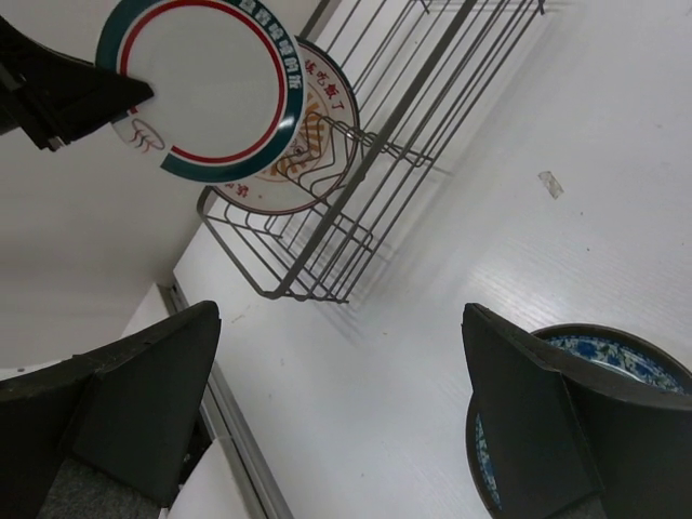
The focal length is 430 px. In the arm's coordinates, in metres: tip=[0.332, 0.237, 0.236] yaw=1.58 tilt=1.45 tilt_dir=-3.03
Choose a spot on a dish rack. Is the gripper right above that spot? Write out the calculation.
Dish rack: at (424, 69)
Spot straight below the gripper: (549, 408)
Error right in the image ≈ -0.006 m
Error up in the image ≈ 0.253 m
Image right, in the arm's axes = (cos(yaw), sin(yaw)) = (cos(1.58), sin(1.58)) = (-0.009, 1.000)
Image up, in the arm's axes = (-sin(yaw), cos(yaw)) = (-1.000, -0.009)
Move = error right × image right + error up × image up = -0.006 × (-0.009, 1.000) + 0.253 × (-1.000, -0.009) = (-0.253, -0.008) m
New position = tip + move = (0.332, 0.237) + (-0.253, -0.008) = (0.079, 0.229) m
Distance to move = √((-0.253)² + (-0.008)²) = 0.253 m
Lined up (within 0.02 m)? 0.253 ≥ 0.02, so no
